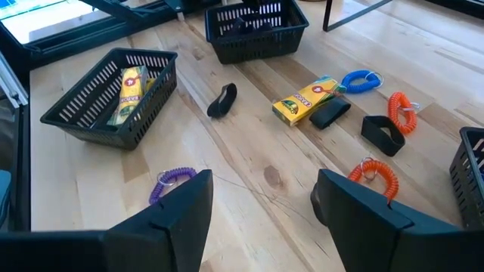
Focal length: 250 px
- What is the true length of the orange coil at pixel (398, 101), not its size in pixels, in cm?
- 5.2 cm.
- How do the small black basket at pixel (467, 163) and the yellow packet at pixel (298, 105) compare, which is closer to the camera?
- The small black basket.
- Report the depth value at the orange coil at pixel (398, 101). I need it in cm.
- 31.4 cm.
